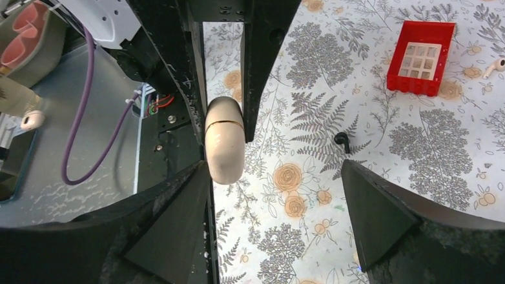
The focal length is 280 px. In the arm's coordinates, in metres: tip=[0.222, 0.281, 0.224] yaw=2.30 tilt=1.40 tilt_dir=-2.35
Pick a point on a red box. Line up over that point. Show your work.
Red box: pixel (430, 32)
Going straight down, the gripper lands at: (336, 233)
Error right in the picture: about 0.160 m
Error up in the picture: about 0.253 m
Picture right, in the arm's axes = (cos(yaw), sin(yaw)) = (cos(2.30), sin(2.30)) = (-0.666, 0.746)
Picture up, in the arm's axes = (-sin(yaw), cos(yaw)) = (-0.746, -0.666)
Move = error right * picture right + error up * picture up = 0.160 * (-0.666, 0.746) + 0.253 * (-0.746, -0.666) = (-0.295, -0.049) m
New position = tip + move = (0.222, 0.281) + (-0.295, -0.049) = (-0.073, 0.232) m
Distance to move = sqrt((-0.295)^2 + (-0.049)^2) = 0.299 m
Lined up to begin with (within 0.02 m)? 0.299 >= 0.02, so no
